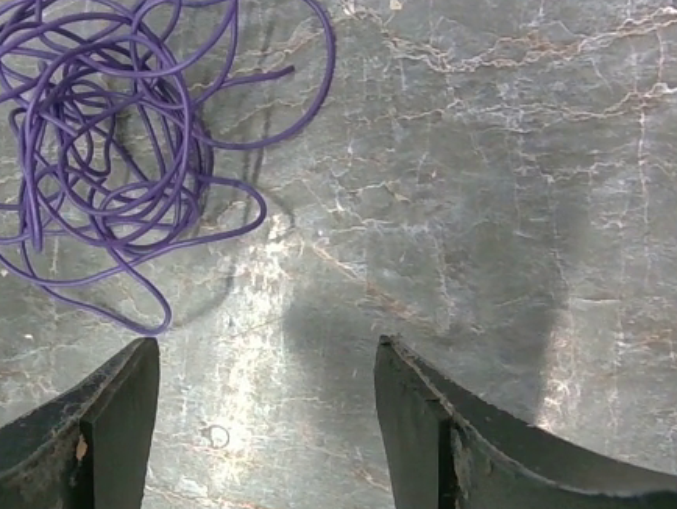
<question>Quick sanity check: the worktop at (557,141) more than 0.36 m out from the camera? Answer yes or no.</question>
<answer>no</answer>
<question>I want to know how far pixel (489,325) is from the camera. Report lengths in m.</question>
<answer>~0.179 m</answer>
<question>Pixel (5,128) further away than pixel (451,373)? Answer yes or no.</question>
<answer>yes</answer>
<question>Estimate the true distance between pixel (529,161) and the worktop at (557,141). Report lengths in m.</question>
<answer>~0.009 m</answer>
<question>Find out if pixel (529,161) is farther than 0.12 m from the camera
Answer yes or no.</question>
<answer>yes</answer>
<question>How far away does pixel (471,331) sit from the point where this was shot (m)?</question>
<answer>~0.180 m</answer>
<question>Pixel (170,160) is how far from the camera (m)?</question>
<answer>~0.200 m</answer>
